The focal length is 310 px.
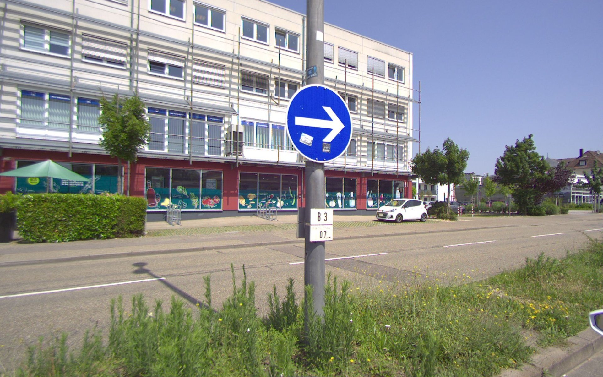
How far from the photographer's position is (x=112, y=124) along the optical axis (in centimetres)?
1158

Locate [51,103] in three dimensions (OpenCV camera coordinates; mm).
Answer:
(-12629, -4207, 15467)

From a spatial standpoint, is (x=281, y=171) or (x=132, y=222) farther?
(x=281, y=171)

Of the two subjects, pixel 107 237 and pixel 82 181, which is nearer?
pixel 107 237

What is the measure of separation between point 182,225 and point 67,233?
487 centimetres

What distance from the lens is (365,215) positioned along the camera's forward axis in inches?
877

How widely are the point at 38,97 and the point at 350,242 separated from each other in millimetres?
16549

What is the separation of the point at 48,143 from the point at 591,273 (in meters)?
18.9

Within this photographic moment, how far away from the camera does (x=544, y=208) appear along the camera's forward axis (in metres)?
30.1

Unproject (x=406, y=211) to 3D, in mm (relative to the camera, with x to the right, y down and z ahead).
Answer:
(6666, 1321, 20054)

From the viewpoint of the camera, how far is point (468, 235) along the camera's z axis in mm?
12688

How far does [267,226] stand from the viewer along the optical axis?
1519 cm

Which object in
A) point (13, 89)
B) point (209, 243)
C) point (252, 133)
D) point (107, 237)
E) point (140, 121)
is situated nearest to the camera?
point (209, 243)

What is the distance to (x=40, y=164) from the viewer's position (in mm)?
12989

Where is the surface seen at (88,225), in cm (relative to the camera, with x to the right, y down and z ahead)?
(-750, 117, 1076)

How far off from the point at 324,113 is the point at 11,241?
40.1 ft

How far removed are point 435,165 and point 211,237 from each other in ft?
55.5

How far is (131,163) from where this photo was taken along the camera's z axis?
16945 millimetres

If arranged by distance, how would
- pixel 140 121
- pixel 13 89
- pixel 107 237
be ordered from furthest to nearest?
pixel 13 89 → pixel 140 121 → pixel 107 237

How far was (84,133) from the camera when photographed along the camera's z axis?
52.2ft

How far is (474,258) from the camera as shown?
25.0 feet

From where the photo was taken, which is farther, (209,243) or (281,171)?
(281,171)

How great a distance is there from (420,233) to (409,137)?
48.8ft
